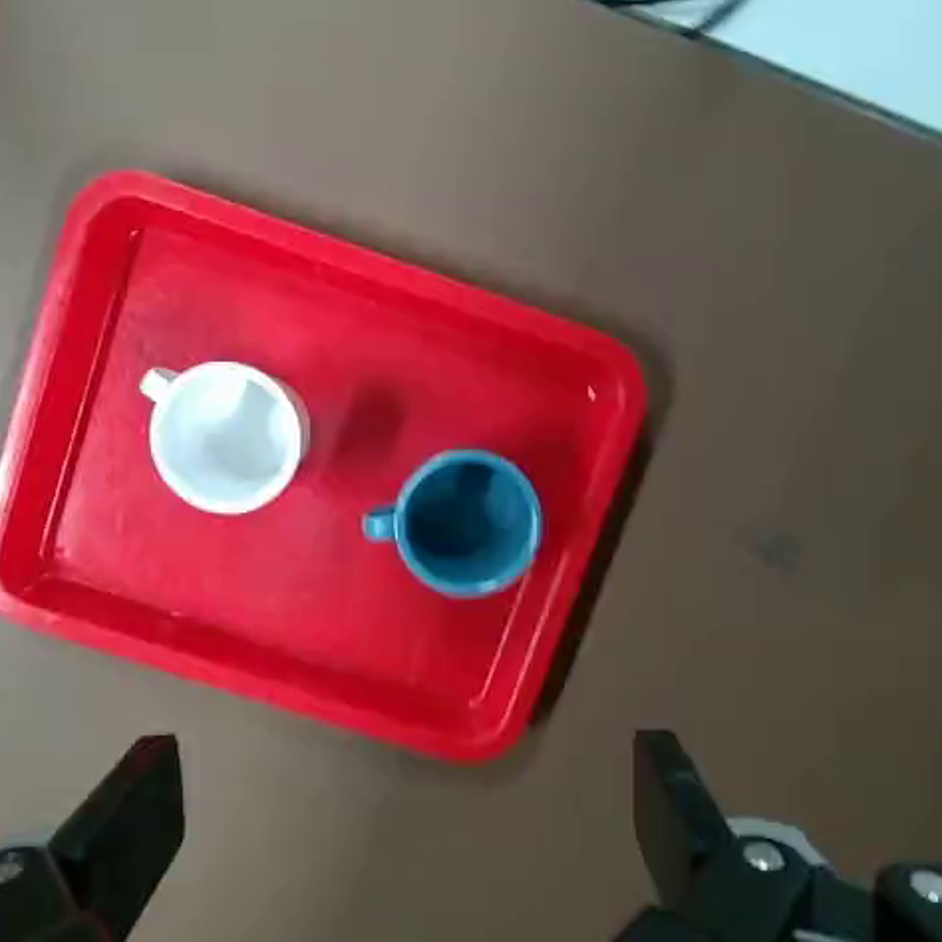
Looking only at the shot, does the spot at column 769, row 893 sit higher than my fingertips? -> No.
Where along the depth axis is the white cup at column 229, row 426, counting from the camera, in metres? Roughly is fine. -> It's 0.44m away.
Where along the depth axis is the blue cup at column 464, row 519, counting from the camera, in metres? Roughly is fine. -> It's 0.46m away.
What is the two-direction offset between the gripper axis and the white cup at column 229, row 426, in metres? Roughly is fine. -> The gripper should go 0.12m left and 0.05m up.
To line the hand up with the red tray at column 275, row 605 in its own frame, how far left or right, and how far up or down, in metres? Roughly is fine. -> Shift 0.10m left and 0.07m down.
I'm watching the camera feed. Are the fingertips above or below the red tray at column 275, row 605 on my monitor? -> The fingertips appear below the red tray at column 275, row 605 in the photo.
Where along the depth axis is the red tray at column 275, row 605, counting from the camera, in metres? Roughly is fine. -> It's 0.47m away.
